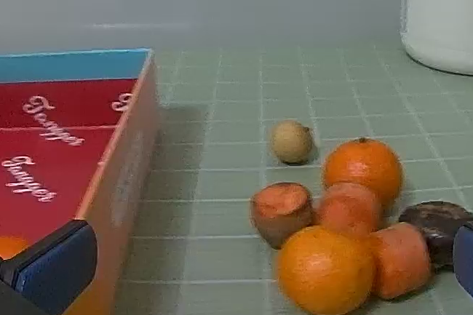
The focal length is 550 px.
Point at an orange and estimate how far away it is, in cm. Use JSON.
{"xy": [324, 270], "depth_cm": 20.6}
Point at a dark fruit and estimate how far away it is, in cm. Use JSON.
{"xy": [437, 217], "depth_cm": 23.7}
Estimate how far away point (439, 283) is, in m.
0.24
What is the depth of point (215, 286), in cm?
24.0
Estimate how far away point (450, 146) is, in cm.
35.6
